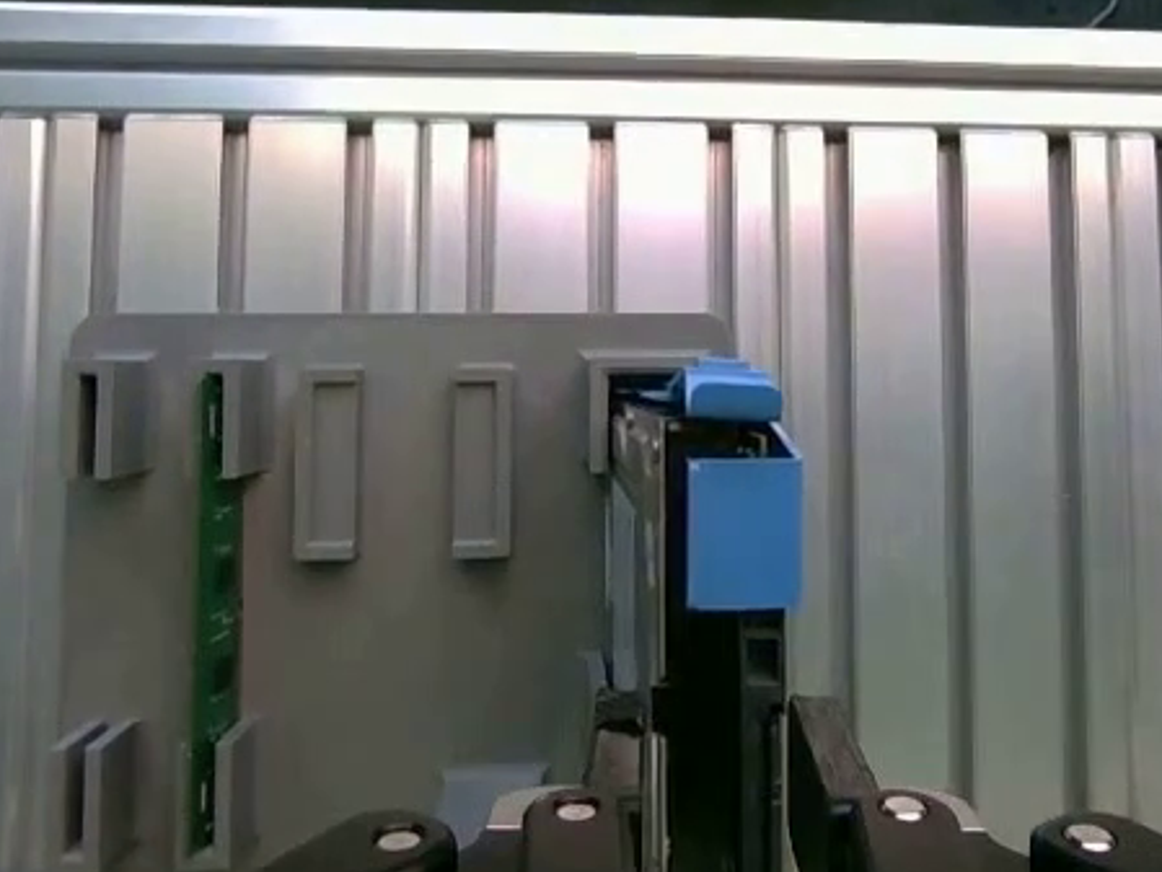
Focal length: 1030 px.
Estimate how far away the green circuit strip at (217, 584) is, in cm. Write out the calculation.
Physical size ≈ 12.0 cm
Edge pixels: (211, 845), (222, 423)
Apparent size = √((222 - 211)² + (845 - 423)²) = 422 px
Distance = focal length × physical size / apparent size = 1030 × 12.0 / 422 = 29.3 cm
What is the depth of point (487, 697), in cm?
31.7
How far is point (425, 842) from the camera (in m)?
0.100
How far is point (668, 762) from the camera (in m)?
0.174
